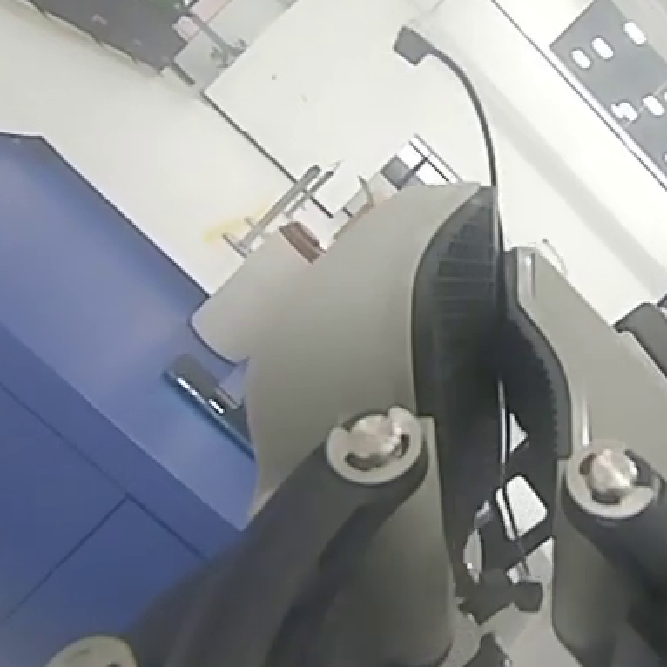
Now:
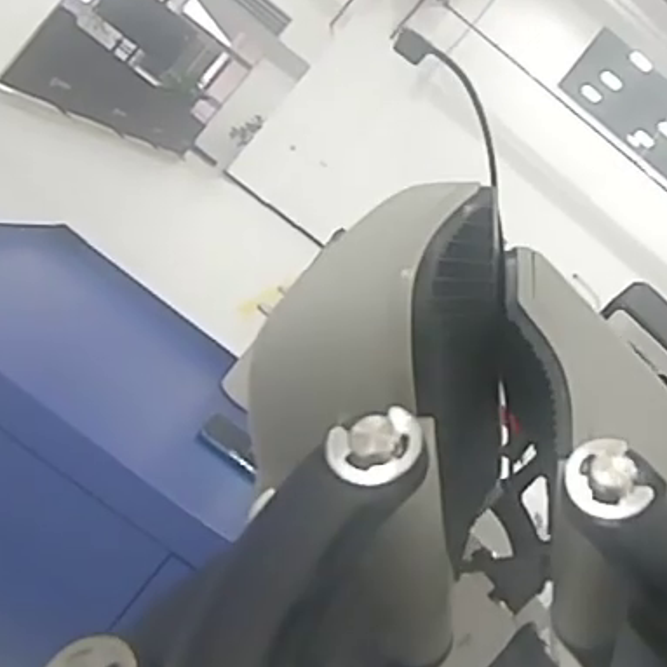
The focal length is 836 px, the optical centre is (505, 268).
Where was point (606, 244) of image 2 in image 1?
[581, 214]
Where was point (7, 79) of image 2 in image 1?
out of view
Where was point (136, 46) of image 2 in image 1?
out of view
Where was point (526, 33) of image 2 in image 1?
out of view
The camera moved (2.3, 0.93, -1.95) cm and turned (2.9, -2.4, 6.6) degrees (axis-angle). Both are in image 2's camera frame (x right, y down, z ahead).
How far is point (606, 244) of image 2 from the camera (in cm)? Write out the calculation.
Same point in image 1: (581, 214)
Lens distortion: small
Without the rotation = (581, 214) rotated by (-2.9, 2.4, -6.6) degrees = (612, 246)
Shift in x = 612 - 606 = 6 px, too small to triangulate
Estimated depth ~ 757.8 cm
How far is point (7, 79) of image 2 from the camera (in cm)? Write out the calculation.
Same point in image 1: out of view, so can't triangulate
Estimated depth ~ 548.7 cm
